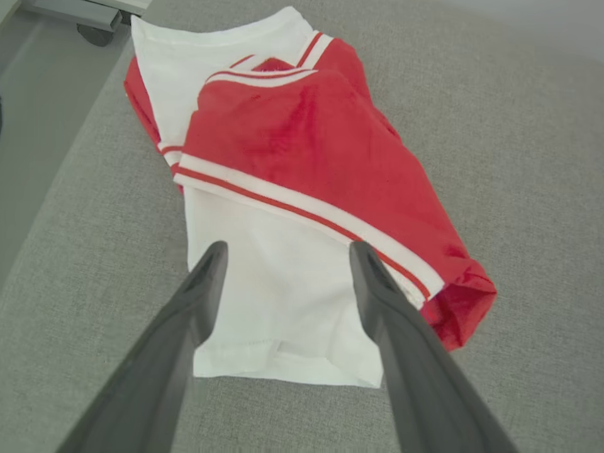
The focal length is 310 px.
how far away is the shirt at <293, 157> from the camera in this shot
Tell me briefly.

Close to 17.4 cm.

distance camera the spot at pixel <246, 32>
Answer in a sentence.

It's 22.2 cm away.

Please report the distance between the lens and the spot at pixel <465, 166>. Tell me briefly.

Estimated at 22.4 cm.

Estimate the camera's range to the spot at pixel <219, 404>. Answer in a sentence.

It's roughly 17.9 cm from the lens.

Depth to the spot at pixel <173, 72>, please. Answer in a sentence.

That's 20.0 cm.

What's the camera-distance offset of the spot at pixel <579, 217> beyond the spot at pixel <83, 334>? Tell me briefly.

About 4.4 cm.

